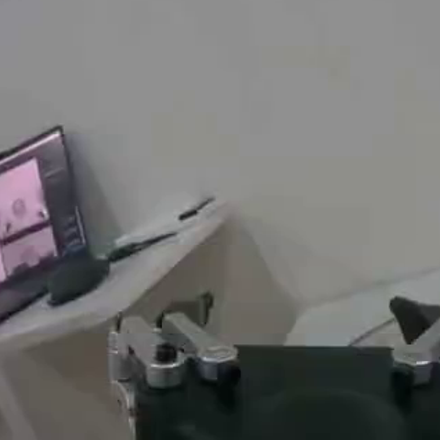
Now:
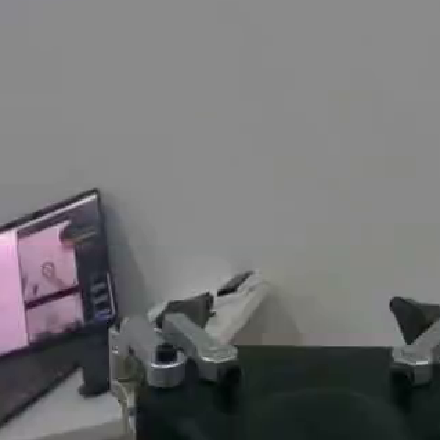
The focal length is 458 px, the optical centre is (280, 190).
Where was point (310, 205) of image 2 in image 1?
[264, 129]
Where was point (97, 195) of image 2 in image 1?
[60, 132]
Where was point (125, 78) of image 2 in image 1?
[76, 12]
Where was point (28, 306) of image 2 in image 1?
[3, 242]
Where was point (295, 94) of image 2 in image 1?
[243, 20]
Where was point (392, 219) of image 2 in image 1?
[340, 138]
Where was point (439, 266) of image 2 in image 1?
[385, 180]
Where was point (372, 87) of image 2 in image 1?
[317, 8]
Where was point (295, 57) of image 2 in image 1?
out of view
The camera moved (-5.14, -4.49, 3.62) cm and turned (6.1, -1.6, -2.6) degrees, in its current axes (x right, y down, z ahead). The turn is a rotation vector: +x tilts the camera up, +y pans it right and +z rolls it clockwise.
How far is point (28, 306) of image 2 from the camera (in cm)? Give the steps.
Same point in image 1: (3, 242)
Lens distortion: small
With the camera's turn undone = (3, 242) rotated by (-6.1, 1.6, 2.6) degrees = (13, 278)
Parallax in y = 278 - 306 = -28 px
Pixels from centre = 278 - 190 = 88 px
Depth = (focal length · move down - pixels from centre · move ahead) / parallax = (458 · (-4.49) - 88 · 3.62) / (-28) = (-2056.42 - 318.56) / (-28) = -2374.98 / (-28) = 84.8 cm
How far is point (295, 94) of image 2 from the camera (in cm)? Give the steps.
Same point in image 1: (243, 20)
Lens distortion: small
With the camera's turn undone = (243, 20) rotated by (-6.1, 1.6, 2.6) degrees = (263, 73)
Parallax in x = 263 - 295 = -32 px
Pixels from centre = 263 - 280 = -17 px
Depth = (focal length · move right - pixels from centre · move ahead) / parallax = (458 · (-5.14) - (-17) · 3.62) / (-32) = (-2354.12 - (-61.54)) / (-32) = -2292.58 / (-32) = 71.6 cm
